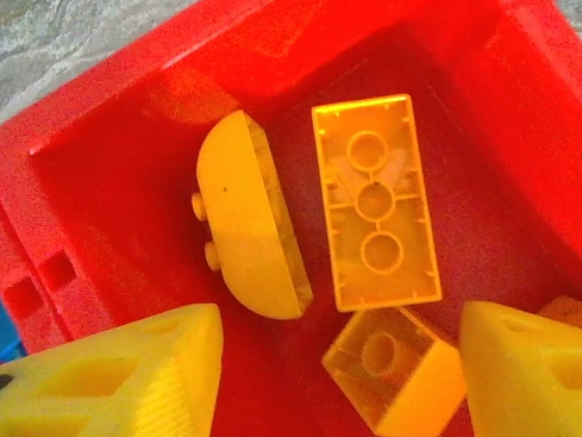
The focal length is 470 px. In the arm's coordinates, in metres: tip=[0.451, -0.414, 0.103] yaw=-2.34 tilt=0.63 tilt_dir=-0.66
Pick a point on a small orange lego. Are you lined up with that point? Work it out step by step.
Small orange lego: pixel (404, 374)
Where the gripper would land if lowered straight down: (348, 304)
Gap right in the picture ≈ 0.015 m
Gap up in the picture ≈ -0.020 m
Picture right, in the arm's axes = (cos(yaw), sin(yaw)) = (cos(-2.34), sin(-2.34)) = (-0.696, -0.718)
Picture up, in the arm's axes = (-sin(yaw), cos(yaw)) = (0.718, -0.696)
Move = gap right × picture right + gap up × picture up = 0.015 × (-0.696, -0.718) + (-0.020) × (0.718, -0.696) = (-0.025, 0.003) m
New position = tip + move = (0.451, -0.414) + (-0.025, 0.003) = (0.426, -0.411) m
Distance to move = √((-0.025)² + 0.003²) = 0.025 m
Lined up (within 0.02 m)? 0.025 ≥ 0.02, so no
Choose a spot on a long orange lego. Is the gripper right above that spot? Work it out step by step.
Long orange lego: pixel (374, 207)
Where the gripper would land if lowered straight down: (348, 304)
Gap right in the picture ≈ 0.008 m
Gap up in the picture ≈ 0.026 m
Picture right, in the arm's axes = (cos(yaw), sin(yaw)) = (cos(-2.34), sin(-2.34)) = (-0.696, -0.718)
Picture up, in the arm's axes = (-sin(yaw), cos(yaw)) = (0.718, -0.696)
Move = gap right × picture right + gap up × picture up = 0.008 × (-0.696, -0.718) + 0.026 × (0.718, -0.696) = (0.013, -0.024) m
New position = tip + move = (0.451, -0.414) + (0.013, -0.024) = (0.464, -0.438) m
Distance to move = √(0.013² + (-0.024)²) = 0.027 m
Lined up (within 0.02 m)? 0.027 ≥ 0.02, so no
